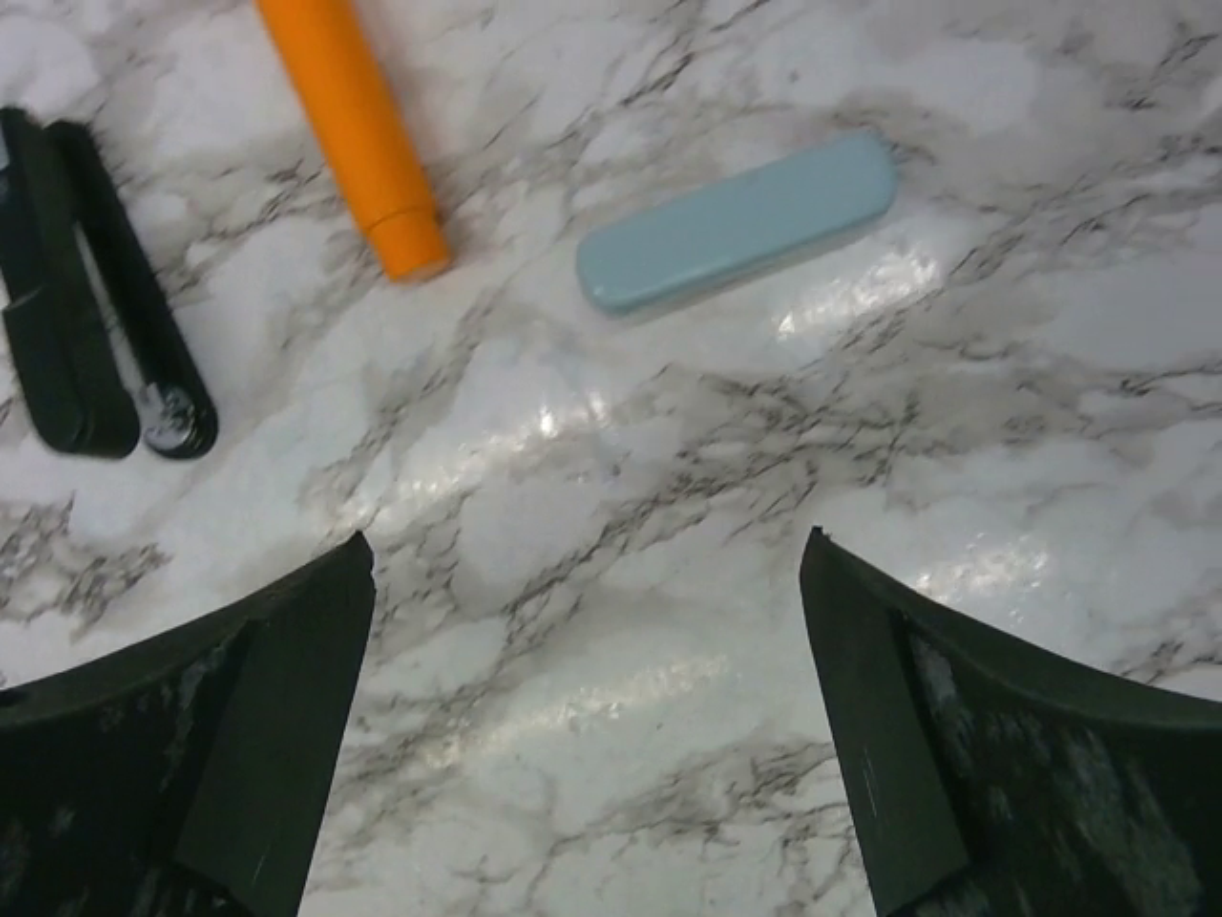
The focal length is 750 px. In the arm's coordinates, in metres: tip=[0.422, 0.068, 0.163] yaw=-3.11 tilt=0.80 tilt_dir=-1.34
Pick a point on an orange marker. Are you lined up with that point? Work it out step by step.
Orange marker: pixel (316, 33)
Going straight down, the gripper lands at: (677, 479)
Offset right in the picture ≈ -0.124 m
Offset up in the picture ≈ 0.163 m
Picture right, in the arm's axes = (cos(yaw), sin(yaw)) = (cos(-3.11), sin(-3.11)) = (-1.000, -0.032)
Picture up, in the arm's axes = (-sin(yaw), cos(yaw)) = (0.032, -1.000)
Move = offset right × picture right + offset up × picture up = -0.124 × (-1.000, -0.032) + 0.163 × (0.032, -1.000) = (0.129, -0.159) m
Target = tip + move = (0.422, 0.068) + (0.129, -0.159) = (0.551, -0.091) m
Length of the move = √(0.129² + (-0.159)²) = 0.205 m
Lined up (within 0.02 m)? 0.205 ≥ 0.02, so no
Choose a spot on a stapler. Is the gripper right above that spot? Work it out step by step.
Stapler: pixel (65, 228)
Going straight down, the gripper lands at: (677, 479)
Offset right in the picture ≈ -0.238 m
Offset up in the picture ≈ 0.103 m
Picture right, in the arm's axes = (cos(yaw), sin(yaw)) = (cos(-3.11), sin(-3.11)) = (-1.000, -0.032)
Picture up, in the arm's axes = (-sin(yaw), cos(yaw)) = (0.032, -1.000)
Move = offset right × picture right + offset up × picture up = -0.238 × (-1.000, -0.032) + 0.103 × (0.032, -1.000) = (0.241, -0.095) m
Target = tip + move = (0.422, 0.068) + (0.241, -0.095) = (0.663, -0.027) m
Length of the move = √(0.241² + (-0.095)²) = 0.259 m
Lined up (within 0.02 m)? 0.259 ≥ 0.02, so no
